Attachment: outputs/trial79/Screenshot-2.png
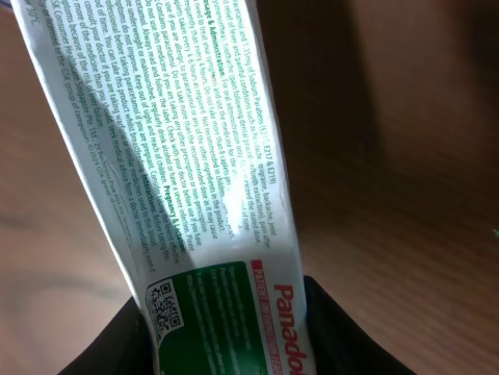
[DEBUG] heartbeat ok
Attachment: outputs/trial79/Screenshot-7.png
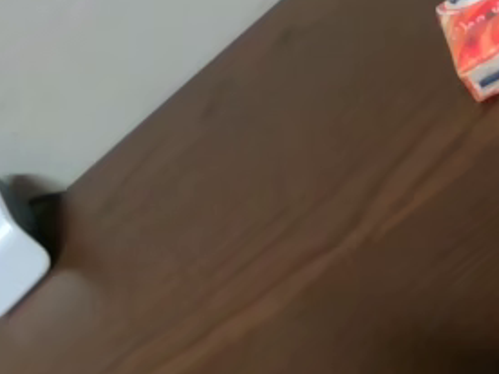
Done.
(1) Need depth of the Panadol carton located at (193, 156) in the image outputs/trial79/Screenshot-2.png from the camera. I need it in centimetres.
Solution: 7.5
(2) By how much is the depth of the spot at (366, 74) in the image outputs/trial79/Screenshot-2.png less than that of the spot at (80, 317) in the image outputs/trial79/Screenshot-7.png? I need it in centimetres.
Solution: 30.4
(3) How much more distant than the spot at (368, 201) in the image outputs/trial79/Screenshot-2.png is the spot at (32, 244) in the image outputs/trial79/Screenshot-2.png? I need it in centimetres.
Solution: 2.5
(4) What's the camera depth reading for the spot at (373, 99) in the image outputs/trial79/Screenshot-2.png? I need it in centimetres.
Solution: 13.6
